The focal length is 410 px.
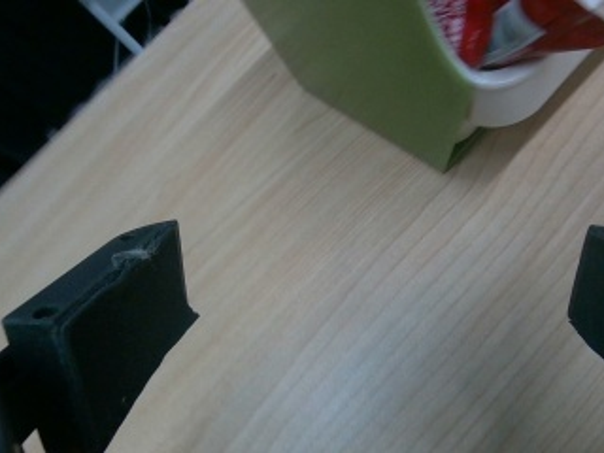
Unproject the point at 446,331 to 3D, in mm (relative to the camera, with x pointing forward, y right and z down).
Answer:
(147, 54, 39)

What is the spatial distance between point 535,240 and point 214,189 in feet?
0.58

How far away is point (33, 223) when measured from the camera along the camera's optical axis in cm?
35.2

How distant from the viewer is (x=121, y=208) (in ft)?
0.96

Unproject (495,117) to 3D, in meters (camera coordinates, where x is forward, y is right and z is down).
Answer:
(0.121, 0.060, -0.033)

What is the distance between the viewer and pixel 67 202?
33.7cm

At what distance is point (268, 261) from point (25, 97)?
1.82 meters

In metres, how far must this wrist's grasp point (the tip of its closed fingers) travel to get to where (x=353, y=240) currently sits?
0.07

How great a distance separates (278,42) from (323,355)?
6.14 inches

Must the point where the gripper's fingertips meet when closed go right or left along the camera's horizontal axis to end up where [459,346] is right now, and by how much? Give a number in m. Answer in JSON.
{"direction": "right", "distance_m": 0.037}

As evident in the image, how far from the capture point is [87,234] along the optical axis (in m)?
0.30

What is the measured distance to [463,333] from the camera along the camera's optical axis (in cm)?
14.4

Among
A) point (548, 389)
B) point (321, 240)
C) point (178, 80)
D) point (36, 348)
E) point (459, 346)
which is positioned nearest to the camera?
point (36, 348)

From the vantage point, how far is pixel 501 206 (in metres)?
0.16

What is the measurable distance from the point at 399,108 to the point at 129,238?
11.2cm

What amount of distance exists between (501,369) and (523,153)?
0.288 ft

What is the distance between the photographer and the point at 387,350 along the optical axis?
0.513ft

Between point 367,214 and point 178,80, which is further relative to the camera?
point 178,80

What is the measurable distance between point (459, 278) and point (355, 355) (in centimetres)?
5.1

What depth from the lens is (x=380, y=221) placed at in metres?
0.18

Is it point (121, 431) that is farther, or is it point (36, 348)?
point (121, 431)

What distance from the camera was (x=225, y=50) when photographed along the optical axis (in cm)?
32.1

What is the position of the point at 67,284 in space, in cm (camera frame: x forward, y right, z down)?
(7.0, -3.8, 0.9)

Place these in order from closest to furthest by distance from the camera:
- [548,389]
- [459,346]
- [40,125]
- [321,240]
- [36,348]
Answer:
[36,348], [548,389], [459,346], [321,240], [40,125]

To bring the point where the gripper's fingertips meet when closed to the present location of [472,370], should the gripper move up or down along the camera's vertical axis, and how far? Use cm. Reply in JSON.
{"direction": "down", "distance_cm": 4.3}

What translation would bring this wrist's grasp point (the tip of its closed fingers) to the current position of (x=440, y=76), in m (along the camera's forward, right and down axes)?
(0.002, 0.020, -0.051)

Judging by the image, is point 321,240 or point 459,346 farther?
point 321,240
